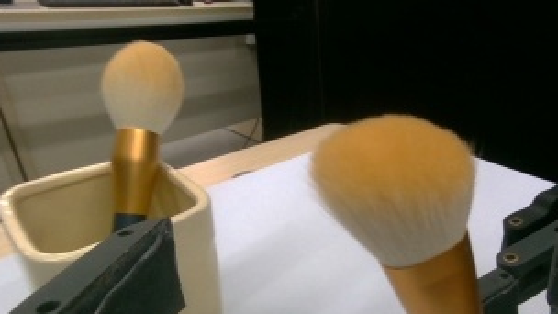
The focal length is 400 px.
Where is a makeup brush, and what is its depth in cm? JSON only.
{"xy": [144, 87], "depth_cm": 20.5}
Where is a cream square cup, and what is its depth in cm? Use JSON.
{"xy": [54, 210], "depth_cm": 21.3}
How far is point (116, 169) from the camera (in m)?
0.211
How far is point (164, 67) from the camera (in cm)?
21.3
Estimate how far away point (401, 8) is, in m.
1.065
